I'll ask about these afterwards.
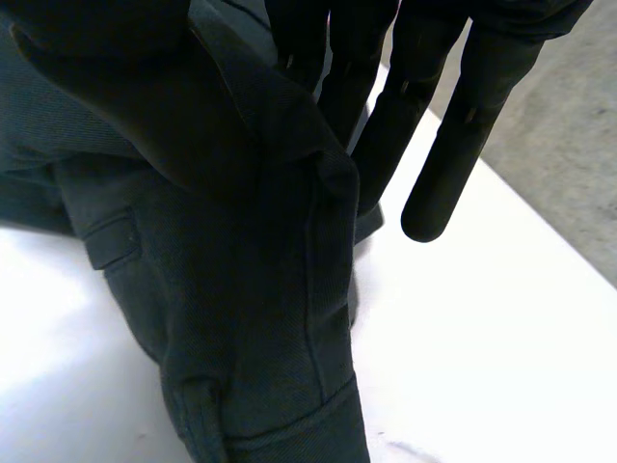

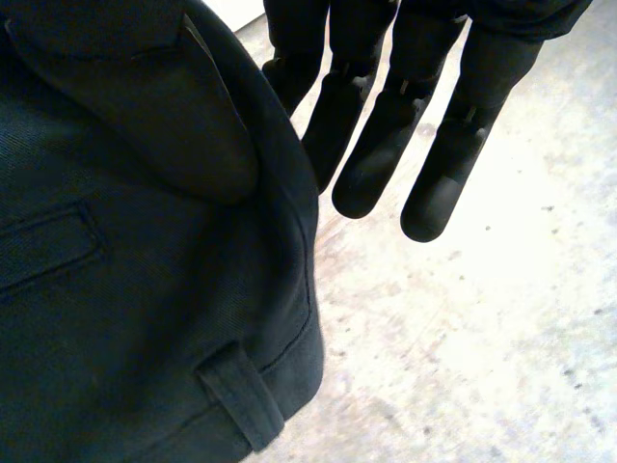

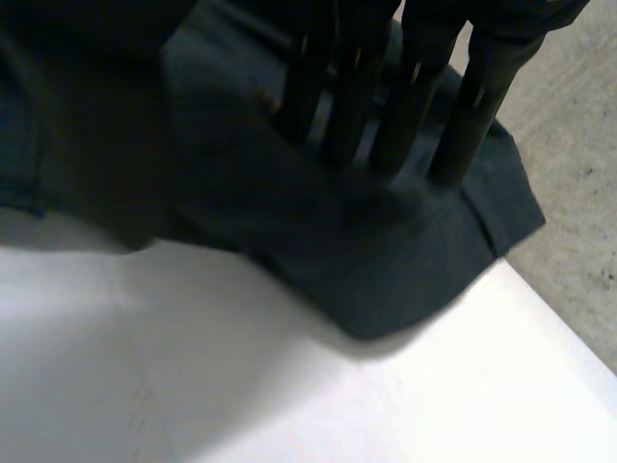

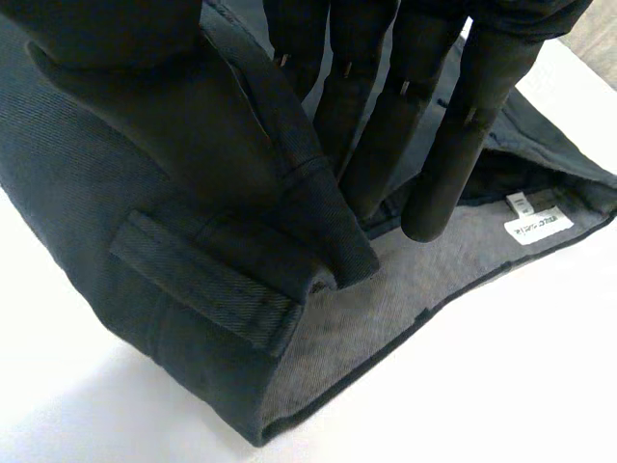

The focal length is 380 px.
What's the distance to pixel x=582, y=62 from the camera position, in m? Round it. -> 0.59
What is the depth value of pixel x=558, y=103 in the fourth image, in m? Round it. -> 0.45
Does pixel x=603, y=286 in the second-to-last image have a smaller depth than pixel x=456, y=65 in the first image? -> yep
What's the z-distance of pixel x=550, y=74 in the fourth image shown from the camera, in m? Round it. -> 0.50
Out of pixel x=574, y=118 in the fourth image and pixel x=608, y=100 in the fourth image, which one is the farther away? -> pixel x=608, y=100 in the fourth image
